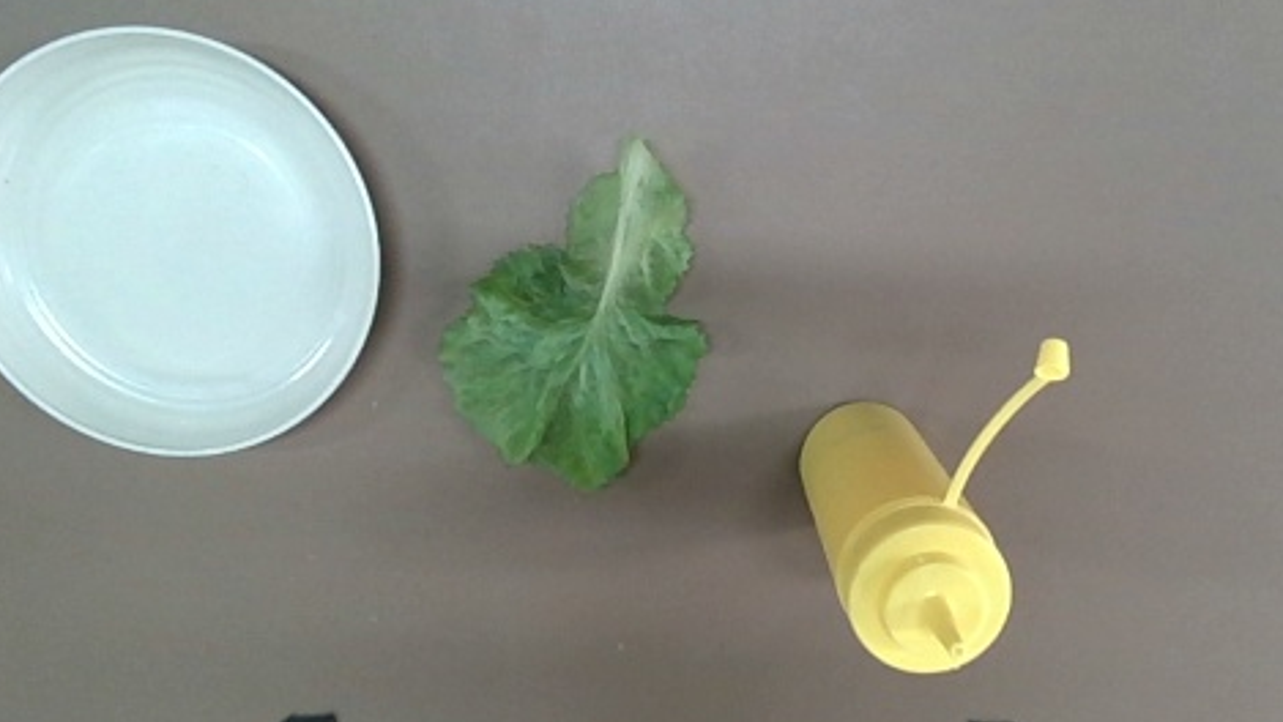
<question>If a tracker's offset is estimated x minus true x (rightward positive), and it put the estimate on the glossy yellow plastic squeeze bottle seen at (920, 570) when the truth was the leaf, is the offset positive or negative?</question>
<answer>Positive</answer>
<question>Moving a pointer leftward across the image, is the glossy yellow plastic squeeze bottle seen at (920, 570) reached after the leaf?</question>
<answer>No</answer>
